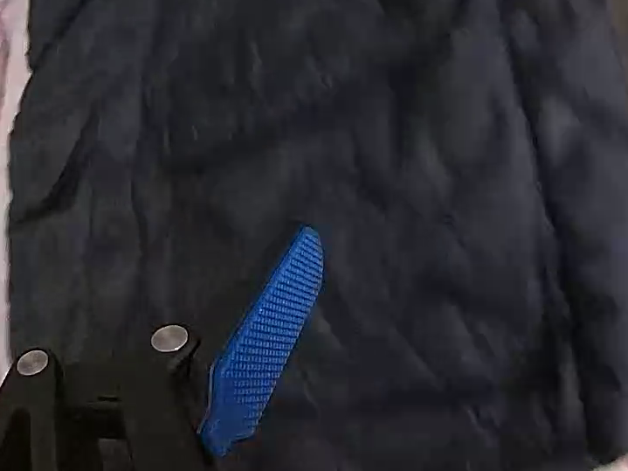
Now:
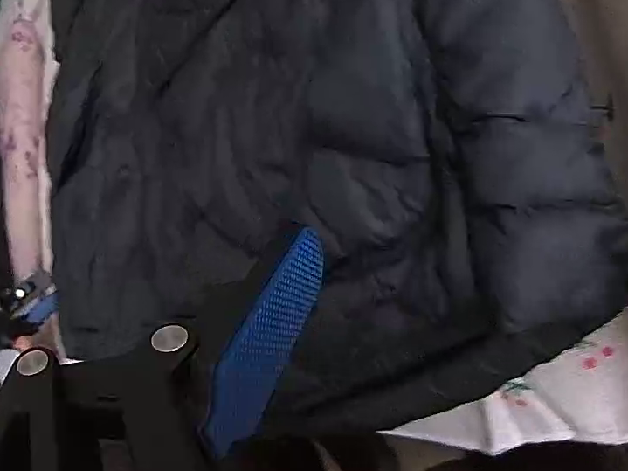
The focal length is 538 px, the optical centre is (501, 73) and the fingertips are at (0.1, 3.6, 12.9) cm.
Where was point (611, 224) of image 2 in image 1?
out of view
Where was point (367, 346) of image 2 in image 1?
[450, 458]
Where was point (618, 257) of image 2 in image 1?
out of view
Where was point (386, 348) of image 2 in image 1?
[474, 461]
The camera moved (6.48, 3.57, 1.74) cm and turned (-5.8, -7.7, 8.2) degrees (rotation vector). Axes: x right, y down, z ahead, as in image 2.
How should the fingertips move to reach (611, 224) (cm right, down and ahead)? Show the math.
Same point in image 1: out of view, so can't triangulate
Depth: about 13.0 cm
Right of the camera: about 2.8 cm
Down from the camera: about 3.8 cm
From the fingertips = (right, down, depth) - fingertips = (2.8, 3.8, 13.0) - (0.1, 3.6, 12.9) = (2.7, 0.2, 0.1) cm
If I closed now, would that point be between the fingertips? maybe
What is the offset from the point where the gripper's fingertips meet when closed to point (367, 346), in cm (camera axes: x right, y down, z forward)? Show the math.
Same point in image 1: (450, 458)
Lens distortion: too large to triangulate
Depth: about 15.0 cm
Right of the camera: about -4.2 cm
Down from the camera: about 8.6 cm
From the fingertips = (right, down, depth) - fingertips = (-4.2, 8.6, 15.0) - (0.1, 3.6, 12.9) = (-4.3, 5.0, 2.1) cm
If I closed now, would that point be between the fingertips? no
